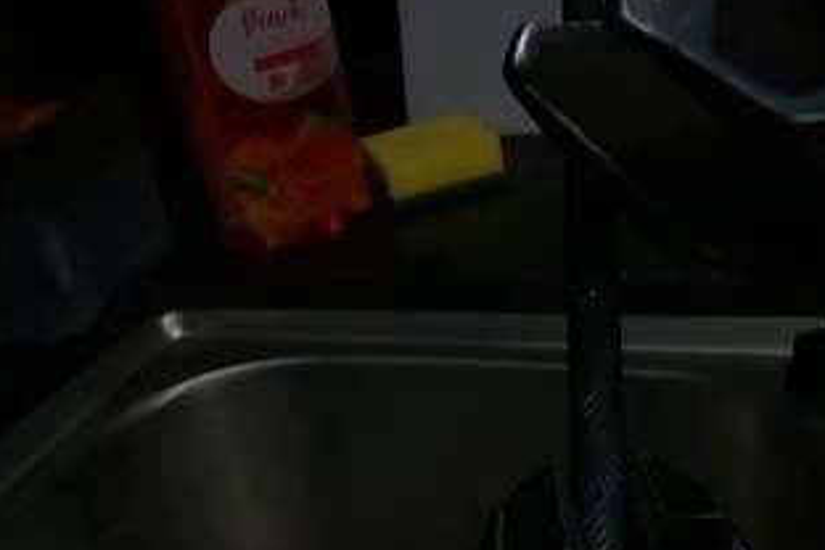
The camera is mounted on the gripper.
Where in the image can you see an orange soap bottle? -> (255, 62)
Where in the image can you see the dim stainless steel sink? -> (165, 538)
Point to the dark worktop. -> (297, 276)
Where in the image do you see the yellow sponge, and how far from the camera (in centimeters)? -> (432, 159), 63.3 centimetres
